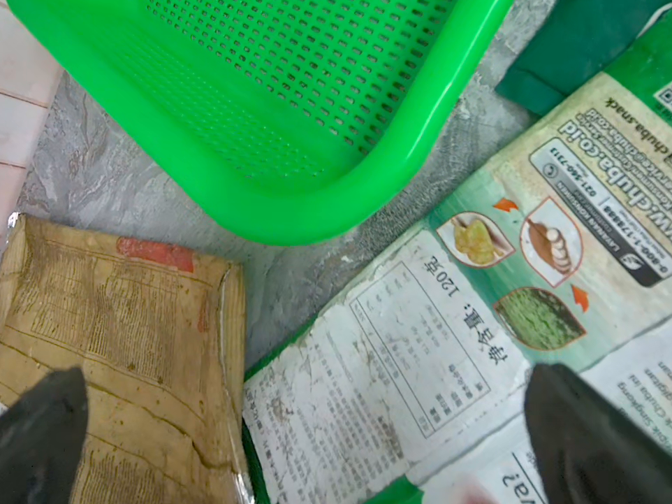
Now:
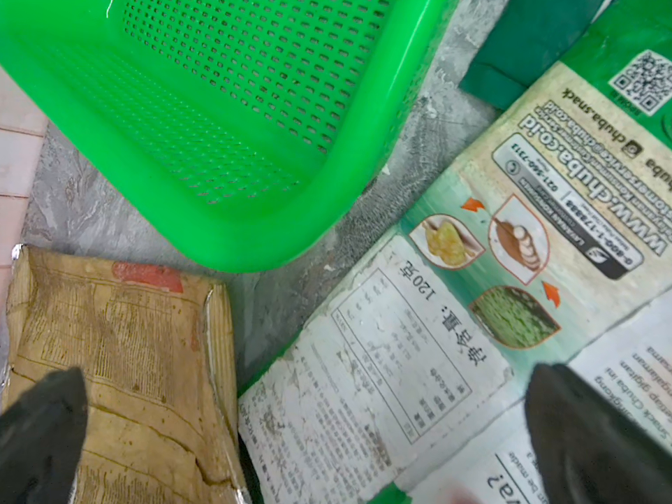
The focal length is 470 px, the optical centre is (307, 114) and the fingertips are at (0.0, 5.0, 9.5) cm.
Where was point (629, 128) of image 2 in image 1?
out of view
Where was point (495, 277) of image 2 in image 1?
[523, 278]
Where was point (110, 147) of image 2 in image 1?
[140, 114]
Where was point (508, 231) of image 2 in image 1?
[540, 233]
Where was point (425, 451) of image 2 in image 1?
[439, 446]
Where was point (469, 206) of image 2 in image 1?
[502, 206]
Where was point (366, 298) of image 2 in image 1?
[387, 291]
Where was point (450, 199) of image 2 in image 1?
[482, 198]
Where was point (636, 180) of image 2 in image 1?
out of view
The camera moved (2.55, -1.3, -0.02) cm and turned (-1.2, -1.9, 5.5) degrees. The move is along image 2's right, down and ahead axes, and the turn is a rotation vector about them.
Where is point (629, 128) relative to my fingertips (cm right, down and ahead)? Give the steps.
Match in image 1: out of view, so can't triangulate
Depth by eye ≈ 17.7 cm
Right of the camera = (x − centre x) × depth / focal length = (629 − 307) × 17.7 / 470 = 12.1 cm
Down from the camera = (y − centre y) × depth / focal length = (128 − 114) × 17.7 / 470 = 0.5 cm
From the fingertips = (right, down, depth) − fingertips = (12.1, 0.5, 17.7) − (0.0, 5.0, 9.5) = (12.1, -4.5, 8.2) cm
Between the fingers? no
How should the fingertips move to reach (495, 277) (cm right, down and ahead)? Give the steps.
Match in image 1: (523, 278)
Lens distortion: small
Without the rotation = (523, 278) rotated by (1.2, 1.9, -5.5) degrees = (555, 247)
Shift in x = 555 − 495 = 60 px
Pixels from centre = 555 − 307 = 248 px
Depth = (focal length × move right − pixels from centre × move ahead) / shift = (470 × 2.55 − 248 × (-0.02)) / 60 = (1198.5 − (-4.96)) / 60 = 1203.46 / 60 = 20.1 cm
Right of the camera ≈ 8.0 cm
Down from the camera ≈ 6.5 cm
From the fingertips = (right, down, depth) − fingertips = (8.0, 6.5, 20.1) − (0.0, 5.0, 9.5) = (8.0, 1.5, 10.6) cm
Between the fingers? no
